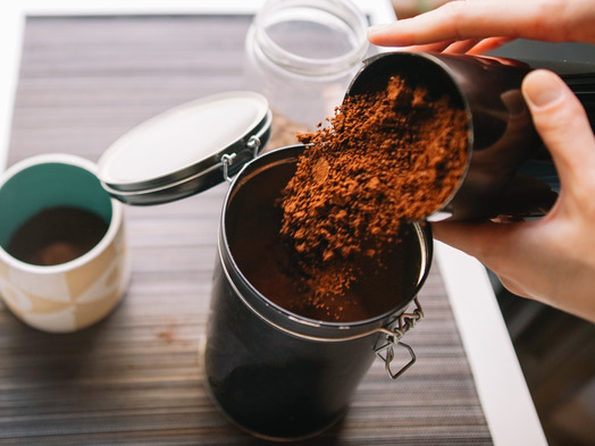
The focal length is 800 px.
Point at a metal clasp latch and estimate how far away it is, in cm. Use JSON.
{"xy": [396, 341], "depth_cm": 38.2}
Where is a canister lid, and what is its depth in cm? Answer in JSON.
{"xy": [186, 148], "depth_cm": 44.3}
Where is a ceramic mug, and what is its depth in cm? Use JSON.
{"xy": [53, 282], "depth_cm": 45.0}
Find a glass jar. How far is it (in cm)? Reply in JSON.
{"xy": [306, 52], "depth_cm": 61.5}
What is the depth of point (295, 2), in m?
0.595
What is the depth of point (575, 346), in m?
0.630
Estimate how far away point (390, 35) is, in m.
0.463
